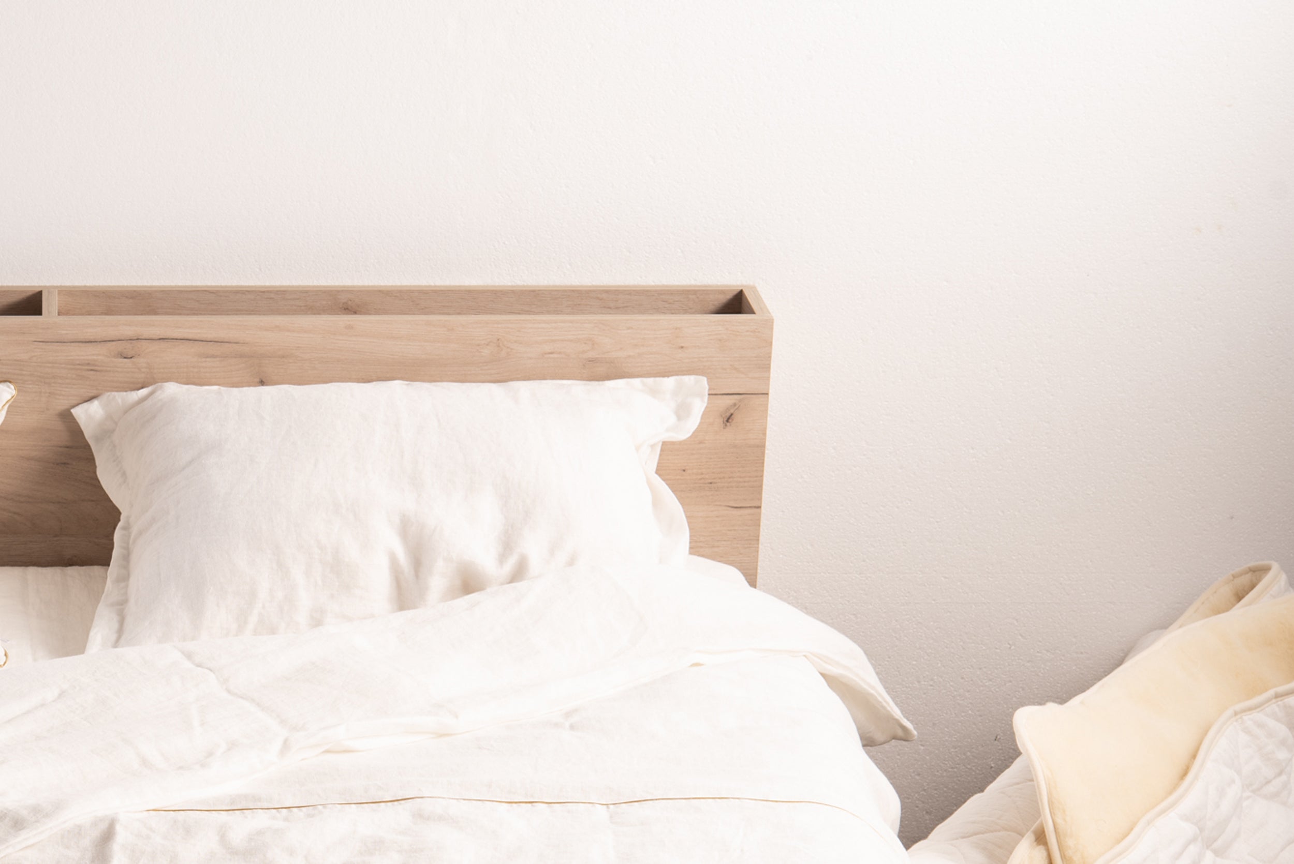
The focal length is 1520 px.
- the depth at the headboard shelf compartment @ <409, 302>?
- ~1.83 m.
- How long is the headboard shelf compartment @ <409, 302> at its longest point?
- ~0.82 m.
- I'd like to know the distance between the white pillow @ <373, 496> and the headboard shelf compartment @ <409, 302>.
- ~0.37 m.
